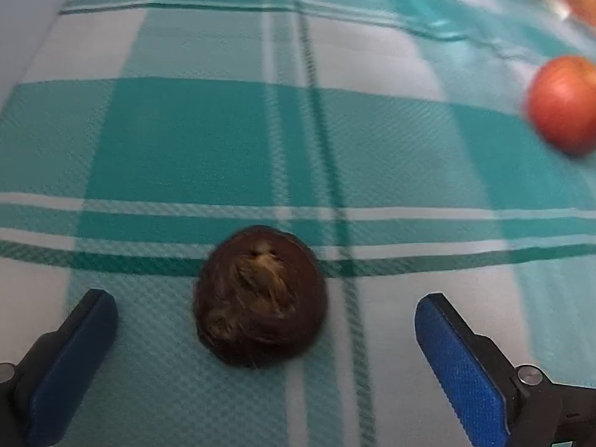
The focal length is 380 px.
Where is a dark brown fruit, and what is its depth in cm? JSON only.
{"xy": [260, 290], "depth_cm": 10.0}
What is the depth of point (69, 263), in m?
0.115
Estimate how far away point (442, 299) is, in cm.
9.9
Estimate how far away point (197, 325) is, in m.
0.101
